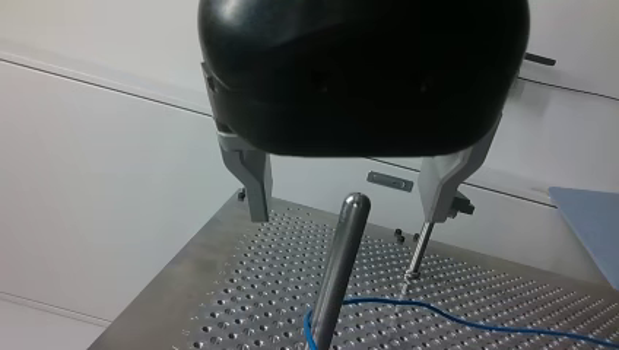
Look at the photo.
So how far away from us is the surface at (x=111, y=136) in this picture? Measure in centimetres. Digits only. 111.1
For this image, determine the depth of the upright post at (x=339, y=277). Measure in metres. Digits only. 0.190
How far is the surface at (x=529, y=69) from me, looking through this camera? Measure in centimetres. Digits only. 117.9
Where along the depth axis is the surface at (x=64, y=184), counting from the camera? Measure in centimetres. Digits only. 115.9
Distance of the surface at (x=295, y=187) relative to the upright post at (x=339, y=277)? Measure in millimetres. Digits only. 919
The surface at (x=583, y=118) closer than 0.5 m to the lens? No
